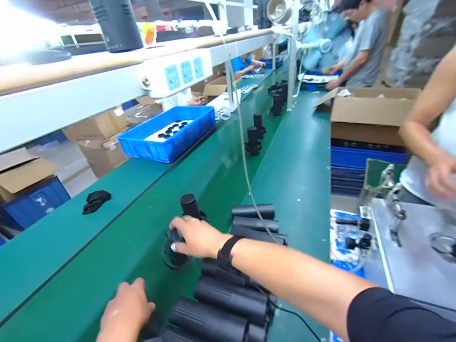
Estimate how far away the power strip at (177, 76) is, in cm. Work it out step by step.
Edge pixels: (141, 83), (212, 66)
True size ≈ 12.9 cm
Size in the image = √((212 - 141)² + (83 - 66)²) = 73 px
Focal length ≈ 200 px
Depth = focal length × true size / size in the image = 200 × 12.9 / 73 = 35.3 cm
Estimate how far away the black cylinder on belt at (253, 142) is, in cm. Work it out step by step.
Edge pixels: (248, 127), (255, 155)
True size ≈ 16.8 cm
Size in the image = √((255 - 248)² + (155 - 127)²) = 29 px
Depth = focal length × true size / size in the image = 200 × 16.8 / 29 = 115.9 cm
